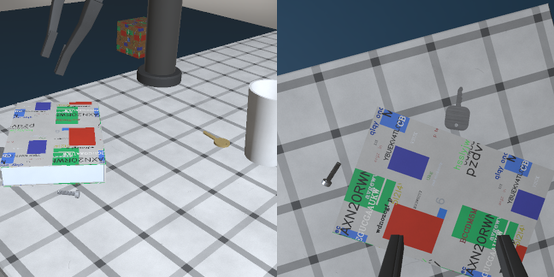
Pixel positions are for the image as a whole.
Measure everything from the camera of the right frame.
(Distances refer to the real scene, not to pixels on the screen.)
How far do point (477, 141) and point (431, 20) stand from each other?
105.0cm

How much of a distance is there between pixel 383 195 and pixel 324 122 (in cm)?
9.8

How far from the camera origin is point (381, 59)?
26.0cm

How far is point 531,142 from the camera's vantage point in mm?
259

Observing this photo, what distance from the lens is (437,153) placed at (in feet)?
0.766

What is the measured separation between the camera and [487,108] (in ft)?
0.851

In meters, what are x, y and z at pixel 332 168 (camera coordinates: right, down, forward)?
(-0.084, 0.031, 0.265)

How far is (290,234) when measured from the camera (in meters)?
0.267

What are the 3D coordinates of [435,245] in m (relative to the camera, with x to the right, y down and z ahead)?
(0.019, 0.102, 0.236)

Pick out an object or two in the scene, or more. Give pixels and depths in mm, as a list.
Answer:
- book [441,196]: 235 mm
- key [457,114]: 257 mm
- bolt [329,177]: 258 mm

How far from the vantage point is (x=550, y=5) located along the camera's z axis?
3.742 ft

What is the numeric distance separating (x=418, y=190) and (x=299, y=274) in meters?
0.156

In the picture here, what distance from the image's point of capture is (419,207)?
0.235m

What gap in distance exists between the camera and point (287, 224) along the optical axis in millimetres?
267
